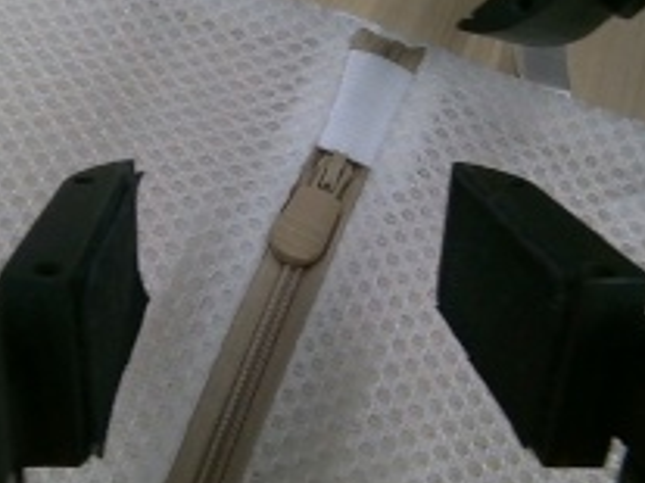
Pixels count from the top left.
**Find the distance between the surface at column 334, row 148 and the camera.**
14.5 centimeters

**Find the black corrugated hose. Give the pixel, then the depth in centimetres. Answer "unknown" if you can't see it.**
unknown

